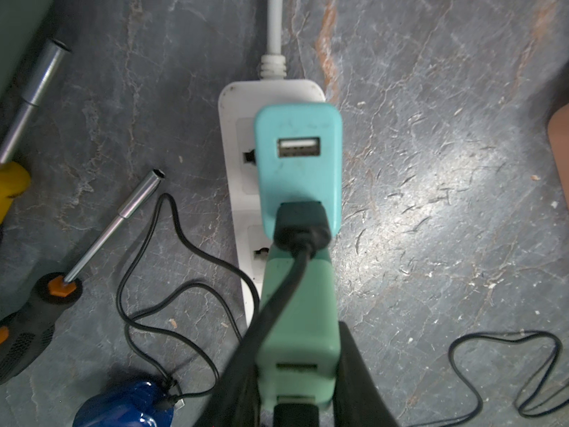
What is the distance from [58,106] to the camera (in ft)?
0.453

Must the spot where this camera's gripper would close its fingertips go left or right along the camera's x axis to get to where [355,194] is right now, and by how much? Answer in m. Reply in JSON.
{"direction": "right", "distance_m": 0.040}

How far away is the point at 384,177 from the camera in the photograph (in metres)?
0.144

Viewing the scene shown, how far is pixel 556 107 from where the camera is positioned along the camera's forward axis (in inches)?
4.98

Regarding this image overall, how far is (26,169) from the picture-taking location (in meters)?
0.151

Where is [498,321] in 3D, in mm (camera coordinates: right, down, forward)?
(167, 79, 178)

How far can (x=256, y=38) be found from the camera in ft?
0.401

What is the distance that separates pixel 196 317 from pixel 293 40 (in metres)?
0.184

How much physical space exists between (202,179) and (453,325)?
0.691ft

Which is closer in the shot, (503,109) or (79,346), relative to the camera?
(503,109)

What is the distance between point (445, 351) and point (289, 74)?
0.227 metres

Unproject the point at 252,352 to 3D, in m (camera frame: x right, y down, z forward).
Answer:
(-0.009, 0.038, 0.072)

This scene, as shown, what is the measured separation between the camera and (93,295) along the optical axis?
0.182 metres

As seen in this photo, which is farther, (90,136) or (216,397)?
(90,136)

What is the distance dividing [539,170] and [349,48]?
0.451ft

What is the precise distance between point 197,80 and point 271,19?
1.90 inches

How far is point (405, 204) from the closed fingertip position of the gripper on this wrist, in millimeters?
105

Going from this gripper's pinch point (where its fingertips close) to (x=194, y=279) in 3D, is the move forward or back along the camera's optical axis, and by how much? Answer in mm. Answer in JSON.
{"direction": "forward", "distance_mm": 78}

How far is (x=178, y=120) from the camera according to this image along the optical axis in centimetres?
13.8

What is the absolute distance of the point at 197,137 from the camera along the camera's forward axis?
14.1 centimetres

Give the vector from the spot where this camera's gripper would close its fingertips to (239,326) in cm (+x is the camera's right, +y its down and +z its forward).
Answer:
(-4.0, 3.3, 9.2)

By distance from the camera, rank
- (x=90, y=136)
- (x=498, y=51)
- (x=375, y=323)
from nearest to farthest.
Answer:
(x=498, y=51) < (x=90, y=136) < (x=375, y=323)

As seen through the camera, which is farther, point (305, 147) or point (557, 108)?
point (557, 108)

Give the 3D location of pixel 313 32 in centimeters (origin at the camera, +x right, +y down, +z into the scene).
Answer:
(1.5, -8.8, 12.0)

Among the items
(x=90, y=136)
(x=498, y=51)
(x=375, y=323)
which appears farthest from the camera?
(x=375, y=323)

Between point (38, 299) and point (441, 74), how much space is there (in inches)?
10.55

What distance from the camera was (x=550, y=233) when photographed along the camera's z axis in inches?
5.99
